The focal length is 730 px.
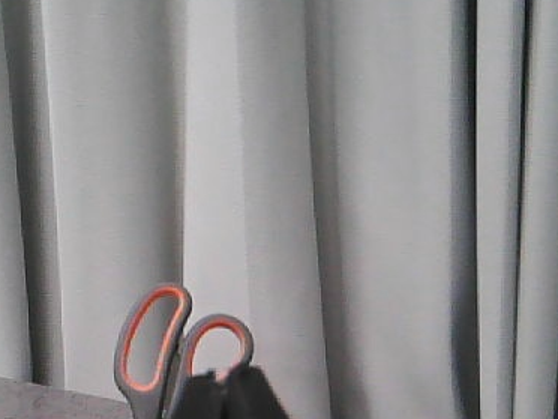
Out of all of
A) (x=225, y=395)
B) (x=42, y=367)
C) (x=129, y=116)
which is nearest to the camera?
(x=225, y=395)

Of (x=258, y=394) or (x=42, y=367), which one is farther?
(x=42, y=367)

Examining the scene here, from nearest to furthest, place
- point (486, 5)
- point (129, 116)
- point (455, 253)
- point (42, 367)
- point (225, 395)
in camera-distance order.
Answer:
point (225, 395) < point (486, 5) < point (455, 253) < point (129, 116) < point (42, 367)

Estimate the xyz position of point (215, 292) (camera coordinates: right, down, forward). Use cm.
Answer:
(-5.3, 6.8, 60.3)

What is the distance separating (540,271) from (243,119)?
23.6 centimetres

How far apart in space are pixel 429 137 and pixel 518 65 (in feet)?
0.247

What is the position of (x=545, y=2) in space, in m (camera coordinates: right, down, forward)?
(0.169, -0.132, 0.490)

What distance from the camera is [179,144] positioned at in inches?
24.30

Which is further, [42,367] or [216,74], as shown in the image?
[42,367]

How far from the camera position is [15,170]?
655 millimetres

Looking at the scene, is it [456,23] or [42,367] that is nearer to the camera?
[456,23]

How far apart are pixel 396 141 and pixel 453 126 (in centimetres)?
4.7

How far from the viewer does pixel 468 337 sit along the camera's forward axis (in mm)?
581

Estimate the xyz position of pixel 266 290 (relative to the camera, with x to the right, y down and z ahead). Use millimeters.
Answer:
(-10, 64, 583)

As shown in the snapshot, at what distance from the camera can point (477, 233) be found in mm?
543

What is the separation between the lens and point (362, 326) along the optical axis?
1.980 ft

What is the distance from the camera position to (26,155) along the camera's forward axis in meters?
0.657

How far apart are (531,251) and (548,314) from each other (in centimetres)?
4.7

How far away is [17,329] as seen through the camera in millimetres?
672

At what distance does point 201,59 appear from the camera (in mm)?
571

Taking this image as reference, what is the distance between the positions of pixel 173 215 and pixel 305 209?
129mm

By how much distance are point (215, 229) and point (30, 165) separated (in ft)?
0.638

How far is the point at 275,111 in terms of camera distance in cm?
55.6
